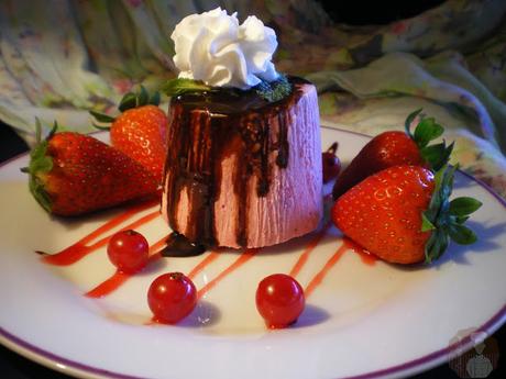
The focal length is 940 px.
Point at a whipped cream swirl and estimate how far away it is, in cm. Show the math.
Pixel: (224, 49)
Edges: (171, 37), (271, 58)
Span in the image = √((271 − 171)² + (58 − 37)²) = 102 px
Actual span ≈ 3.6 cm
Distance from the camera = focal length × actual span ÷ span in the image = 940 × 3.6 ÷ 102 = 33.2 cm
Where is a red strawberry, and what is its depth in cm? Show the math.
Pixel: (405, 214)
Edges: (332, 213), (476, 209)
Span in the image = √((476 − 332)² + (213 − 209)²) = 144 px
Actual span ≈ 4.9 cm
Distance from the camera = focal length × actual span ÷ span in the image = 940 × 4.9 ÷ 144 = 32.0 cm
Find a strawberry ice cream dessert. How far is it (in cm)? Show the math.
Pixel: (239, 138)
Edges: (219, 9), (254, 246)
Span in the image = √((254 − 219)² + (246 − 9)²) = 240 px
Actual span ≈ 8.5 cm
Distance from the camera = focal length × actual span ÷ span in the image = 940 × 8.5 ÷ 240 = 33.3 cm
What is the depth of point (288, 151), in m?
0.333
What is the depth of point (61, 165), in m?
0.344
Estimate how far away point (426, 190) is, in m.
0.316
